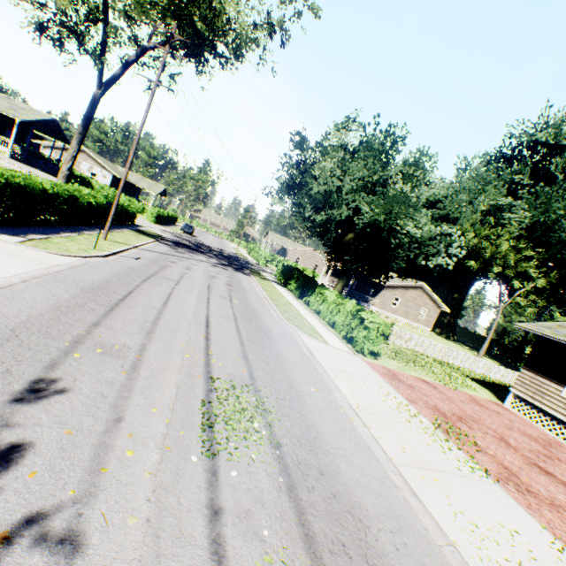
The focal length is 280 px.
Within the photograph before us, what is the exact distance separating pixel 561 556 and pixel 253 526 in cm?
619

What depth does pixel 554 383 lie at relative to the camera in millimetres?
14398

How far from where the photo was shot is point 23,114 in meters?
31.6

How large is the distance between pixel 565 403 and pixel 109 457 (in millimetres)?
19218

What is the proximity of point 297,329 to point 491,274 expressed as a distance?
3673 centimetres

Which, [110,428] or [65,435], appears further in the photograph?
[110,428]

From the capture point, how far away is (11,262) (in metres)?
8.16

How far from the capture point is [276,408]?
6.33 m

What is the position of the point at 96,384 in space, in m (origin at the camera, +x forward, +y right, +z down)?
(4.82, -3.17, 1.72)

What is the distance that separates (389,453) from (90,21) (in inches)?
969

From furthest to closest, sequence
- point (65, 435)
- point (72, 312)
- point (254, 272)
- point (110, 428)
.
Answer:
1. point (254, 272)
2. point (72, 312)
3. point (110, 428)
4. point (65, 435)

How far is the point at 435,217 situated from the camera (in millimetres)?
45781

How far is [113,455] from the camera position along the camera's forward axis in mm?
3680

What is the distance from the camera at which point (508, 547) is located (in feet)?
16.0

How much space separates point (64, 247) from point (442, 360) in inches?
1033

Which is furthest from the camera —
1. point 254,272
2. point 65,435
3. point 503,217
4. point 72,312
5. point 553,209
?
point 503,217

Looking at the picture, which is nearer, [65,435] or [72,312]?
[65,435]

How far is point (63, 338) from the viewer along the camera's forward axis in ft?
18.7

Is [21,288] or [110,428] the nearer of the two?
[110,428]

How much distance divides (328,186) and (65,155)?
49.4 metres

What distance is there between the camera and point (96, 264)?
11.2 m

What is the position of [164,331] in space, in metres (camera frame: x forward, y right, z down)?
(7.86, -3.30, 1.34)

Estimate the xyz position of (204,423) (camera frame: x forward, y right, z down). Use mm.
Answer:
(4914, -1359, 2434)
